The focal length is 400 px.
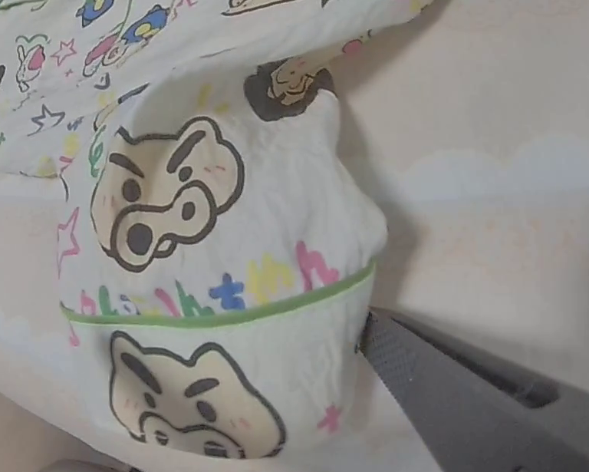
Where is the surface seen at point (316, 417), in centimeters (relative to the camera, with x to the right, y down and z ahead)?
(0.7, 4.3, 9.9)

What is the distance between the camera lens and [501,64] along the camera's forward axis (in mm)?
119

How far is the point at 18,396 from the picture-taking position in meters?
0.177

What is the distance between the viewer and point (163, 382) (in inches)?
3.97

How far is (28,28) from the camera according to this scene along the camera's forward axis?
0.244 m

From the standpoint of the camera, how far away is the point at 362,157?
4.99 inches

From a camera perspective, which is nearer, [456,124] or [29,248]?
[456,124]

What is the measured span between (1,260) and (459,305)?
212mm

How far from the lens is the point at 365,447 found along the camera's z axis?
4.37 inches

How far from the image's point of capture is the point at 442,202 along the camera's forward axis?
11.5 centimetres

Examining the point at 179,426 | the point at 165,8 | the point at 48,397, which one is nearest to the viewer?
the point at 179,426

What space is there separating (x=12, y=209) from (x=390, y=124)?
0.200m

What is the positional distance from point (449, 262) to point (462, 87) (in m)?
0.053

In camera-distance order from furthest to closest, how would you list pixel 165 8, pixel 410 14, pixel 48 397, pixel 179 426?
pixel 165 8 > pixel 48 397 > pixel 410 14 > pixel 179 426

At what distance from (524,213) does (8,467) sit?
1.026 meters

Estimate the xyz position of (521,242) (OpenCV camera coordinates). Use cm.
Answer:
(6.1, 0.4, 10.8)

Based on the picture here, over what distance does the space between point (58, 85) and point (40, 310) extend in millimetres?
142

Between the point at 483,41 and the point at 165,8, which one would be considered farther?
the point at 165,8

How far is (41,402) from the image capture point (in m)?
0.166

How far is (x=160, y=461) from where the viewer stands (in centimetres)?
13.9

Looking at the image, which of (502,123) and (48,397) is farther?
(48,397)

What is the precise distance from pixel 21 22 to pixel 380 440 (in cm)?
36.9

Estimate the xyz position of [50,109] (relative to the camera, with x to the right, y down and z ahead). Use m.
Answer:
(-0.139, -0.069, 0.191)
